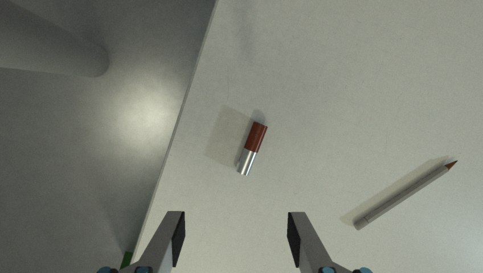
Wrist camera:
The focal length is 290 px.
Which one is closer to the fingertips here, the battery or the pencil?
the battery
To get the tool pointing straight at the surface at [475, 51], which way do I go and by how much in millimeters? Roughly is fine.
260 mm to the right, 108 mm up
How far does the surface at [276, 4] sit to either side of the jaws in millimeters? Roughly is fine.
37 mm to the right
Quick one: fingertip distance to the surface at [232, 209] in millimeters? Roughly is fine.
120 mm
